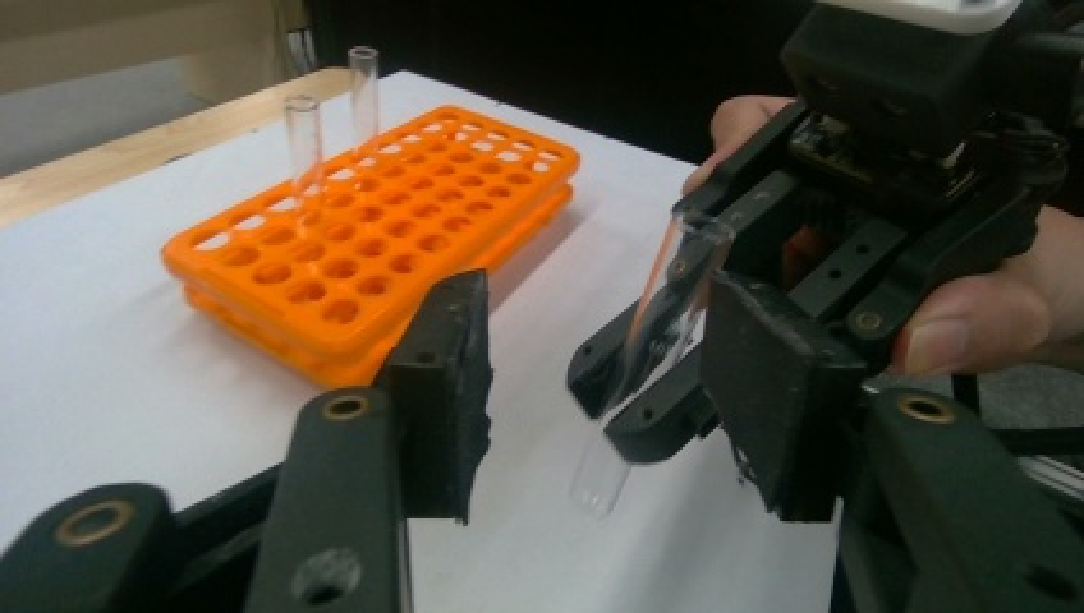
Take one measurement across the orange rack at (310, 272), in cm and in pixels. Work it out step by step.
Real size ≈ 23.9 cm
Edges: (232, 329), (575, 157)
Size in pixels = √((575 - 232)² + (329 - 157)²) = 384 px
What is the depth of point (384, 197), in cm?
33.1
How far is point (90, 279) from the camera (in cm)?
32.0
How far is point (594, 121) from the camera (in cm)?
117.1
